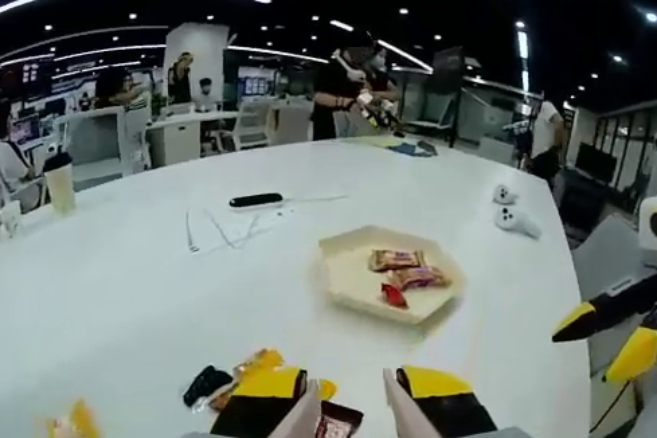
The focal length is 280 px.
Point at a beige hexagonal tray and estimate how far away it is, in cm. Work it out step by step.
Position in the image: (354, 285)
Edges: (322, 257), (462, 292)
Apparent size = √((462 − 322)² + (292 − 257)²) = 144 px
True size ≈ 20.5 cm
Distance from the camera = focal length × true size / apparent size = 280 × 20.5 / 144 = 39.9 cm
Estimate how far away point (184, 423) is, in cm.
17.2
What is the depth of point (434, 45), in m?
4.425
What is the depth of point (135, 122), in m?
1.209
